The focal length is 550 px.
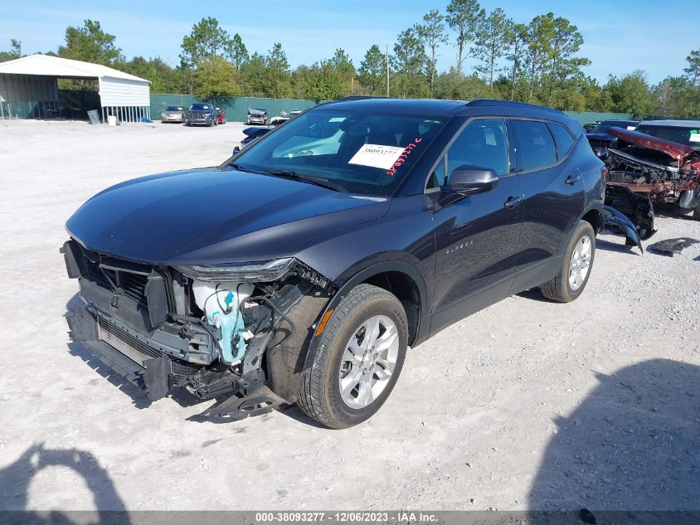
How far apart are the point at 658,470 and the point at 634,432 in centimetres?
38

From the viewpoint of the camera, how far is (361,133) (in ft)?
13.8

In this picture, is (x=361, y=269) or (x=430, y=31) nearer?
(x=361, y=269)

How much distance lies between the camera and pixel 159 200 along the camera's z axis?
340 centimetres

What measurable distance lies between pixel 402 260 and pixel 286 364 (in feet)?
3.16

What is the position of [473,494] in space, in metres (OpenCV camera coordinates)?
(0.66, 1.24, 2.93)

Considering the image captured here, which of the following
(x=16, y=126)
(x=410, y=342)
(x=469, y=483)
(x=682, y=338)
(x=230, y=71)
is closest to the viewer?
(x=469, y=483)

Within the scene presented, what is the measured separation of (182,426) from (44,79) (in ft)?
163

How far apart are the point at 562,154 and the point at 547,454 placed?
3.10m

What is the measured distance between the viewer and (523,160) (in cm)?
469

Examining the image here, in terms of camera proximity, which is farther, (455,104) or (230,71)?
(230,71)

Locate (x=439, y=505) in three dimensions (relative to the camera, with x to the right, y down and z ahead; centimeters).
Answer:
(46, 125, 284)

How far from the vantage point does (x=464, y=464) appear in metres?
3.17

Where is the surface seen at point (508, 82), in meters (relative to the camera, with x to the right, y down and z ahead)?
(20.67, -23.42, 71.61)

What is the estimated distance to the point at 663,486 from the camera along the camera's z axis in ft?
10.0

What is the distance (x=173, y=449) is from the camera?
318 centimetres

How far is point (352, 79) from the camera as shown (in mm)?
79938

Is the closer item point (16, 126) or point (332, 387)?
point (332, 387)

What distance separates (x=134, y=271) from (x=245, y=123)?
52.9m

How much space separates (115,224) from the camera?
3204 mm

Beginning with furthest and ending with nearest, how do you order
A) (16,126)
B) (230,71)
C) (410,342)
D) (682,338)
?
(230,71) > (16,126) > (682,338) > (410,342)

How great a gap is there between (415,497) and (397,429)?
62 cm

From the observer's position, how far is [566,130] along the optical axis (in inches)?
219
